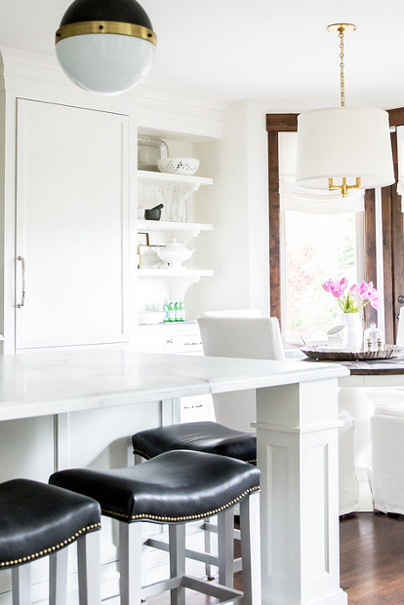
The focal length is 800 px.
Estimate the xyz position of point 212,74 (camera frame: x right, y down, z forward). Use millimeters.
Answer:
(67, -1504, 5211)

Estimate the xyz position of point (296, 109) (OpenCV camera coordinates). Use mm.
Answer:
(709, -1455, 5958)

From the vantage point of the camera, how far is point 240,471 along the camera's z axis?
2.15m

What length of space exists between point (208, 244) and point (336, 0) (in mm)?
2603

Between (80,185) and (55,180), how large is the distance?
0.60 ft

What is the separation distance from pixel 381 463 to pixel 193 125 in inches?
119

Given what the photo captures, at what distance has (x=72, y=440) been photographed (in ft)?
8.34

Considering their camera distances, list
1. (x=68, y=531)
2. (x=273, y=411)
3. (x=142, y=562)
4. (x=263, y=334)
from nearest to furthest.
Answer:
(x=68, y=531) → (x=273, y=411) → (x=142, y=562) → (x=263, y=334)

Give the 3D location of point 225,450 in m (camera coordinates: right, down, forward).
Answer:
(0.08, 0.48, 2.62)

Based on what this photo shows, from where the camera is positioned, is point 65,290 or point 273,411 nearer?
point 273,411

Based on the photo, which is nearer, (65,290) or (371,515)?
(371,515)

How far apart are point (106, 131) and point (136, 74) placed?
2835 millimetres

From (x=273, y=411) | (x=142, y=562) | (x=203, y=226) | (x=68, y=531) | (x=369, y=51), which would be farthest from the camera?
(x=203, y=226)

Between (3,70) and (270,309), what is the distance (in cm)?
257

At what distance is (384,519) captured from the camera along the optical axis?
3.80 m

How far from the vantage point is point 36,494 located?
1.87m

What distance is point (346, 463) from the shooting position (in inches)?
149

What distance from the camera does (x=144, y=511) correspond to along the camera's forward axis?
6.21 feet

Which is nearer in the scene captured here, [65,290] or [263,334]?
[263,334]

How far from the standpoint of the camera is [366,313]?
6.15 meters

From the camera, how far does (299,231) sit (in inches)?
242

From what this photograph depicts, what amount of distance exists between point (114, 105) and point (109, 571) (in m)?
3.28

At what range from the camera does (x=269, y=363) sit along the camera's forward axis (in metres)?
2.46
